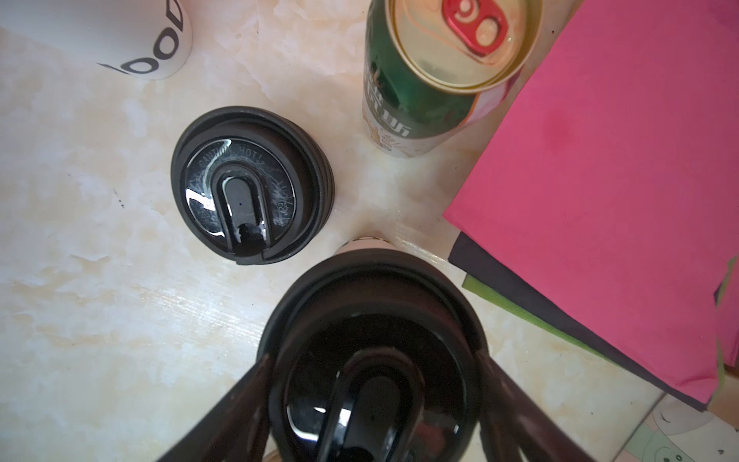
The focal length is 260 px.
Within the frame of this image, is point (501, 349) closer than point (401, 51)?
No

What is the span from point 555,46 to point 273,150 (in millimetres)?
159

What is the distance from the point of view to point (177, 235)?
198mm

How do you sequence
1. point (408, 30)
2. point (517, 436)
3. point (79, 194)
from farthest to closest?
point (79, 194) > point (408, 30) > point (517, 436)

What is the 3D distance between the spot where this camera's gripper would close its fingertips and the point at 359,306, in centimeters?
2.9

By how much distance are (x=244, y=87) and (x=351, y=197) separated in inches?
4.30

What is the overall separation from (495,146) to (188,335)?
0.255 metres

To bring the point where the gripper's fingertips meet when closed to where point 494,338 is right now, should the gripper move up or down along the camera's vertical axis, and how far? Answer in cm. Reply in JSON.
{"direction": "down", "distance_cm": 4.6}

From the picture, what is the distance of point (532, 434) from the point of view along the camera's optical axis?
58mm

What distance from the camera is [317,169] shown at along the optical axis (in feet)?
0.492

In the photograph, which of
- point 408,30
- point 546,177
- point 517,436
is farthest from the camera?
point 546,177

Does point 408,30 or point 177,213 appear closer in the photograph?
point 408,30

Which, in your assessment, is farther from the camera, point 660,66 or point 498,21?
point 660,66

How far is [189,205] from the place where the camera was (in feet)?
0.472

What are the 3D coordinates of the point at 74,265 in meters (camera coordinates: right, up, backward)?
(-0.225, -0.032, -0.195)

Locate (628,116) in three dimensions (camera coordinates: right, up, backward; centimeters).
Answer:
(15.2, 5.7, -15.4)

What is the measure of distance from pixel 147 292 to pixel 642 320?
346mm

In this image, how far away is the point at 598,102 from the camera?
150 mm

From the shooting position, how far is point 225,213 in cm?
14.4

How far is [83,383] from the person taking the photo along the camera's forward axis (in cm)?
20.3

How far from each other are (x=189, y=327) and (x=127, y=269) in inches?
2.44

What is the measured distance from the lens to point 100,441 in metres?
0.208

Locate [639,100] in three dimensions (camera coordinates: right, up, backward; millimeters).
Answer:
(159, 67, -154)

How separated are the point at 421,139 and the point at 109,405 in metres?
0.303

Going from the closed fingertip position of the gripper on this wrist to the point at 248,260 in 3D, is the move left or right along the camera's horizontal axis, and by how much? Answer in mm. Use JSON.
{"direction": "left", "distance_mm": 71}

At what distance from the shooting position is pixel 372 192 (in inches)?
8.09

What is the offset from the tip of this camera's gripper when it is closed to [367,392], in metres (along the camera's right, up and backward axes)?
(-0.001, 0.000, 0.014)
